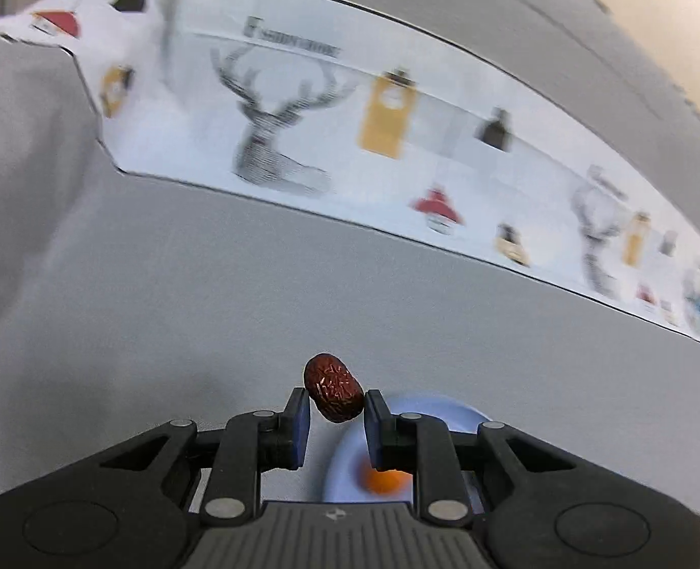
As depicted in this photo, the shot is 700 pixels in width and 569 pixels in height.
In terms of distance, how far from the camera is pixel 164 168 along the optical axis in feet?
1.18

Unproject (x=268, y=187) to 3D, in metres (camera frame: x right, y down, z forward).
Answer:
(-0.088, -0.107, 0.406)

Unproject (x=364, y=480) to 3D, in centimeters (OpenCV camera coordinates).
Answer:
(1.0, 13.2, 23.7)

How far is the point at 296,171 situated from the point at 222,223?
0.12 metres

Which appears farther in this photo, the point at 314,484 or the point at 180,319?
the point at 180,319

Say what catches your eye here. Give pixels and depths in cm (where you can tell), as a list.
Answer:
- wrinkled dark-red jujube (333,388): 13.9 cm
- pale blue plate (454,413)
- grey tablecloth (146,296): 27.1 cm
- blurred orange fruit (384,481): 23.9 cm

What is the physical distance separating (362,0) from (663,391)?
30.92 inches

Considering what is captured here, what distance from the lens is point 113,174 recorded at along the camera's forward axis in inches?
12.28

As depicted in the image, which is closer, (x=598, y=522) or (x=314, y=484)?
(x=598, y=522)

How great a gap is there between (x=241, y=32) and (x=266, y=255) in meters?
0.28

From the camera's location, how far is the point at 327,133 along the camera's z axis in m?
0.44

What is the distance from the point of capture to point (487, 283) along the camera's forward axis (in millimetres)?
459

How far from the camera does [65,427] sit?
18.4 centimetres

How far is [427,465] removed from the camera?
7.5 cm

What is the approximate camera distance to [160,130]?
1.229 ft

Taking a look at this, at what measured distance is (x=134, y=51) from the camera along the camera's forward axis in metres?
0.29

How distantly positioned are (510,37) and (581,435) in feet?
1.71

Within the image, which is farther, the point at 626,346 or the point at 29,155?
the point at 626,346
